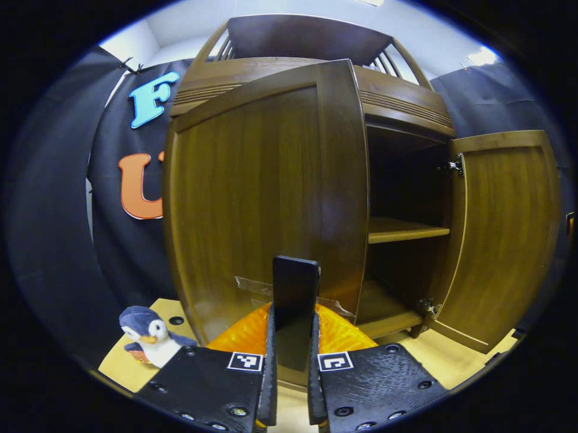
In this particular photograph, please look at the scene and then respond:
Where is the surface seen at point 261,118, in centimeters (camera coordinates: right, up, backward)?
(-2.7, 10.9, -16.4)

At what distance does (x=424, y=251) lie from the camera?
0.378m

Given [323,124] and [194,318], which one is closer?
[323,124]

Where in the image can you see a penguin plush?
[152,337]

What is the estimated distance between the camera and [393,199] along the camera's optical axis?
0.513m

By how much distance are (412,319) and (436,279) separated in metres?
0.139

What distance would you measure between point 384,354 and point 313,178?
0.460 feet

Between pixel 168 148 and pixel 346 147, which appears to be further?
pixel 168 148

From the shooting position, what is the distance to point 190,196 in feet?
0.725

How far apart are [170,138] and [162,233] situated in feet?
1.719

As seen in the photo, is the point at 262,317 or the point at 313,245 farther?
the point at 313,245

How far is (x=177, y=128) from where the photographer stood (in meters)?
0.218

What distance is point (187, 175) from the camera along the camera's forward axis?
8.65 inches

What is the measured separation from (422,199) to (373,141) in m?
0.203

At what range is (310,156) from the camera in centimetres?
14.8

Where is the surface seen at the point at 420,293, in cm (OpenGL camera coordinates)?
(33.3, -22.2, -36.8)

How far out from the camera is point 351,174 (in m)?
0.131

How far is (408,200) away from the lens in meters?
0.443
